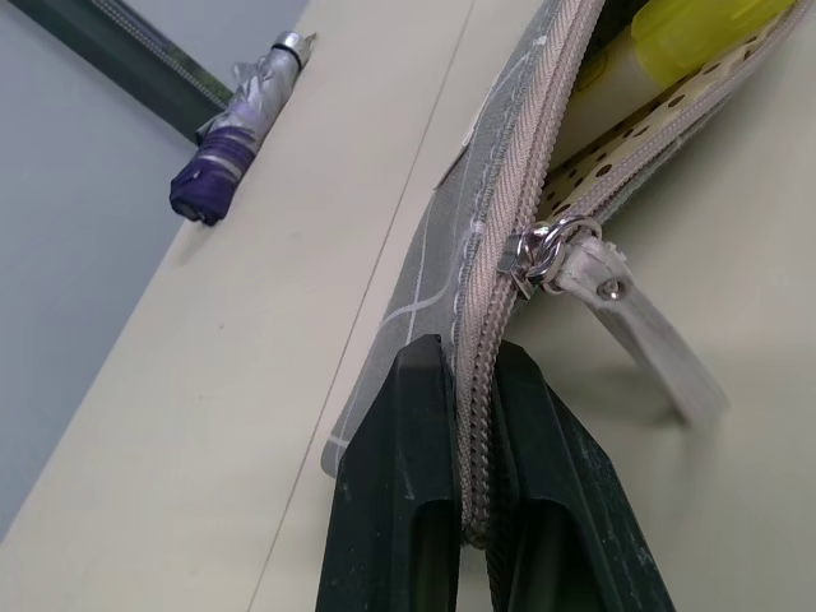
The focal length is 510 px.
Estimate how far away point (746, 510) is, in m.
0.105
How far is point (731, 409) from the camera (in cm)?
11.6
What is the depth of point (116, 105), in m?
0.813
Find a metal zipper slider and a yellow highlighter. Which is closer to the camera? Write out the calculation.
Metal zipper slider: at (584, 268), depth ≈ 7.2 cm
Yellow highlighter: at (672, 37), depth ≈ 12.6 cm
Compare the depths: 7.2 < 12.6
Answer: metal zipper slider
